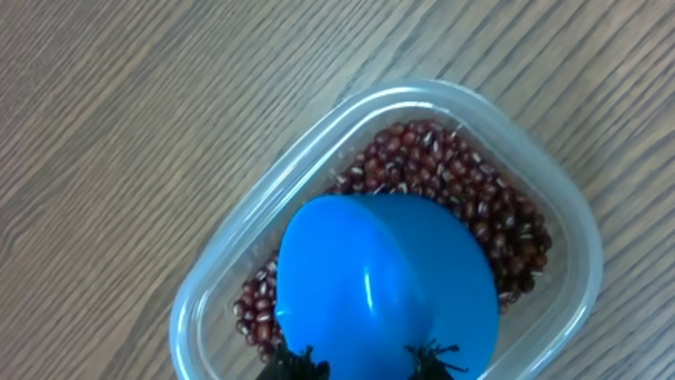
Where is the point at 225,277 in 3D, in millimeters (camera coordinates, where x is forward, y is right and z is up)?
(204, -45, -36)

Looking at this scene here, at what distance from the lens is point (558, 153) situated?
23.0 centimetres

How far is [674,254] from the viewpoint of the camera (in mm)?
220

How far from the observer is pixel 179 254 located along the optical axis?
277 mm

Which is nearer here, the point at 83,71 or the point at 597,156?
the point at 597,156

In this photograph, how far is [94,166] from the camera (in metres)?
0.29

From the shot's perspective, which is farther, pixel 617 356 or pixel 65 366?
pixel 65 366

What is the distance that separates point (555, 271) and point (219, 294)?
0.453 ft

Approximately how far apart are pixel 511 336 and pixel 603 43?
14.0 centimetres

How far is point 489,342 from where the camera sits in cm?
16.4

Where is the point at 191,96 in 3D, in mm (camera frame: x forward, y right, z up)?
(271, -77, 50)

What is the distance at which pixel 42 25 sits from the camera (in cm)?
28.9

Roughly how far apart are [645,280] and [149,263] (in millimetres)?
254

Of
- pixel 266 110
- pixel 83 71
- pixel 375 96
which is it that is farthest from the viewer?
pixel 83 71

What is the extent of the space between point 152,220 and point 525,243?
7.70 inches

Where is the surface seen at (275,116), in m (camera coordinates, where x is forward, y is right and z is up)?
(0.261, -0.031, 0.038)

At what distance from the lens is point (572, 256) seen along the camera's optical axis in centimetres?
16.6

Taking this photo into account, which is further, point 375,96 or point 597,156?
point 597,156

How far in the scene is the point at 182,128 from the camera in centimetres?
27.3

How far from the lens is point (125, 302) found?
0.938 ft

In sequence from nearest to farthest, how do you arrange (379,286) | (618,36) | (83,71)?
(379,286), (618,36), (83,71)

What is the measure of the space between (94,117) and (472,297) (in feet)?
0.76
